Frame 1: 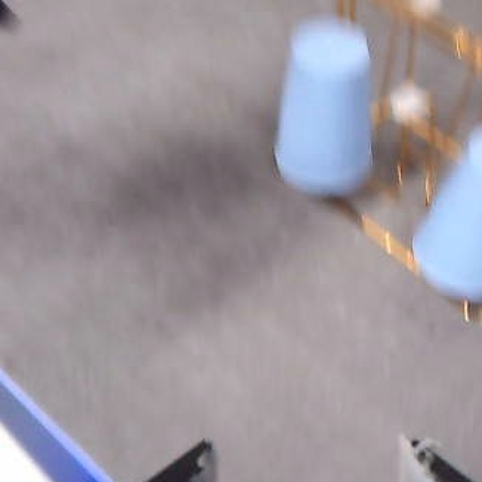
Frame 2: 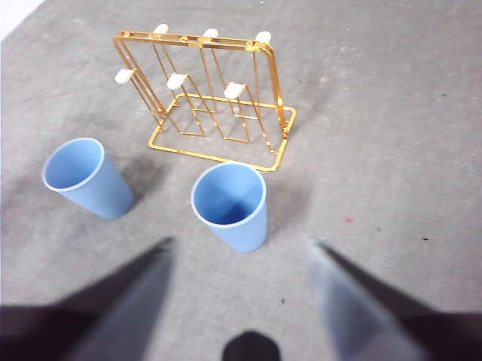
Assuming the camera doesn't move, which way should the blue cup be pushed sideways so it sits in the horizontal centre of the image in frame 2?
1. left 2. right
2. right
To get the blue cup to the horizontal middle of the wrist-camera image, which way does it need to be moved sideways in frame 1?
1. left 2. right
1. left
